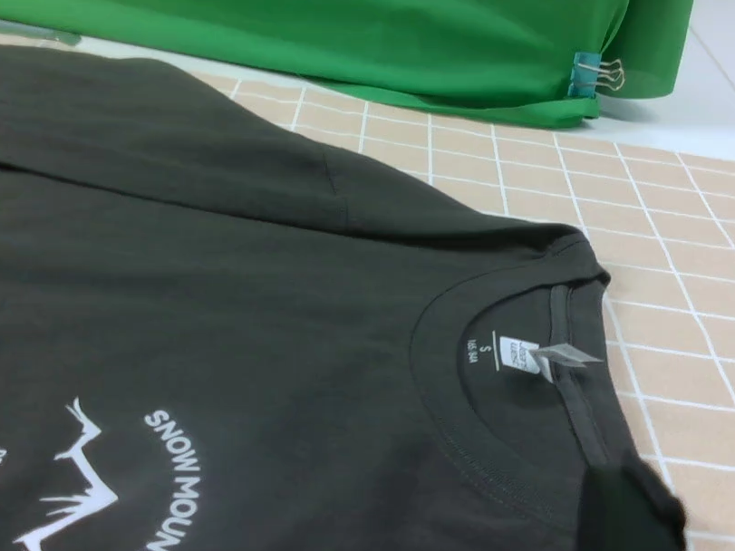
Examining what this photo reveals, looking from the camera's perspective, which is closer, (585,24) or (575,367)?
(575,367)

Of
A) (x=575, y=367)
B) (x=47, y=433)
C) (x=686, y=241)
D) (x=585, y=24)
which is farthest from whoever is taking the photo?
(x=585, y=24)

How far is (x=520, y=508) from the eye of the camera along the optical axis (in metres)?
0.314

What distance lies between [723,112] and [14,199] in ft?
2.133

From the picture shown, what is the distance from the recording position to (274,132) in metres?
0.572

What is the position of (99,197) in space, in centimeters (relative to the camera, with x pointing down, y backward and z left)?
(-4.4, -46.9, 15.0)

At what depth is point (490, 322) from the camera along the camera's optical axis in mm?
418

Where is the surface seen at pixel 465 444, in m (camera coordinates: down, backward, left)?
(0.071, -0.341, -0.041)

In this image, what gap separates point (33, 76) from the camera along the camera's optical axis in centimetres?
59.7

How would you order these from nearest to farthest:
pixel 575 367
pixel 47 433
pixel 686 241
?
1. pixel 47 433
2. pixel 575 367
3. pixel 686 241

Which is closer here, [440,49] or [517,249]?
[517,249]

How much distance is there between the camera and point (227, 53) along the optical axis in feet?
2.472

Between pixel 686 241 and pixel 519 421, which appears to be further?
pixel 686 241

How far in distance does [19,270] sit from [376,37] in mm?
427

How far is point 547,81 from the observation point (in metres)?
0.727

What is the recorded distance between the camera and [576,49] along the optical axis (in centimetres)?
71.1

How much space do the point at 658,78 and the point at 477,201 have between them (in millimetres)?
288

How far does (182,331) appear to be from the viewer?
377mm

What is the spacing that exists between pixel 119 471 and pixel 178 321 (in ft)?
0.316

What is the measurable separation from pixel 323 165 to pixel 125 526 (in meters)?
0.303

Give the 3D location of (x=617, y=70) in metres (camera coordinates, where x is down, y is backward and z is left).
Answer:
(-0.182, -0.734, -0.222)

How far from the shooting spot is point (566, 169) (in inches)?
24.12

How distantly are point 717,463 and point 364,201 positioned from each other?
0.823 feet
